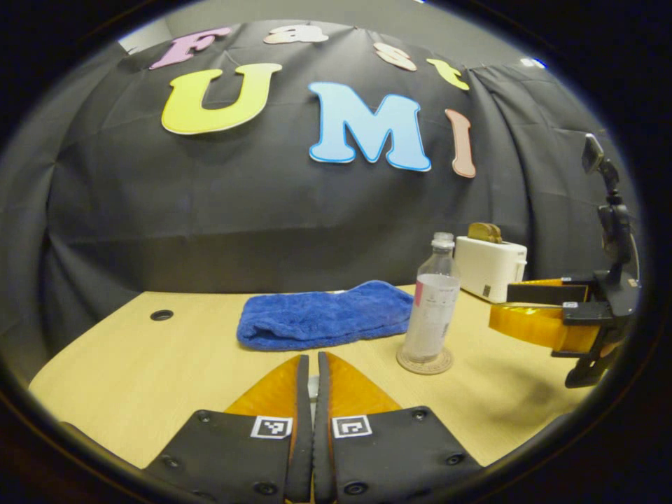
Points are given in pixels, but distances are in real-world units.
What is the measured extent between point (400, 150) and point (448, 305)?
55.3 centimetres

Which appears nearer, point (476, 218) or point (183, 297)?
point (183, 297)

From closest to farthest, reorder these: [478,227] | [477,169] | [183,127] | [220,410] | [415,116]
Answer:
[220,410] < [183,127] < [478,227] < [415,116] < [477,169]

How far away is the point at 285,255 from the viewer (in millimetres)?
565

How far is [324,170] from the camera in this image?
0.558 metres

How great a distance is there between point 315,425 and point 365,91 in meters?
0.851

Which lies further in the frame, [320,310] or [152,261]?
[152,261]

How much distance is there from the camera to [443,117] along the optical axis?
2.121 ft

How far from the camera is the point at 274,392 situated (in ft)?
0.279

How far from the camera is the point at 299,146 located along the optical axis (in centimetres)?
53.1

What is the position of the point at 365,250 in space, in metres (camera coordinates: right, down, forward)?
(0.085, -0.006, 0.629)

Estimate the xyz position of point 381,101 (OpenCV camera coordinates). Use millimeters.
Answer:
(168, -562, 575)

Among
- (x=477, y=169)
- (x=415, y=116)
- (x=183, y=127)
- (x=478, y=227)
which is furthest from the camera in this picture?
(x=477, y=169)

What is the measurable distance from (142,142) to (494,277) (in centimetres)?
101.9

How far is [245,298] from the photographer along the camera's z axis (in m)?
0.524

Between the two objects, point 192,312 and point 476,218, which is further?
point 476,218

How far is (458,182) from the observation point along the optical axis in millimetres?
685

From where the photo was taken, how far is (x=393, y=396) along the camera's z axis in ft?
0.721

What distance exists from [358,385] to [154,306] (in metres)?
0.554

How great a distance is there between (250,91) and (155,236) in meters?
0.529

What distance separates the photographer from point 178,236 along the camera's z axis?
465 millimetres

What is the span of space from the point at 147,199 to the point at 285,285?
46.9 cm

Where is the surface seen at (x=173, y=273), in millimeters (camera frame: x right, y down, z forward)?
(-430, 63, 483)
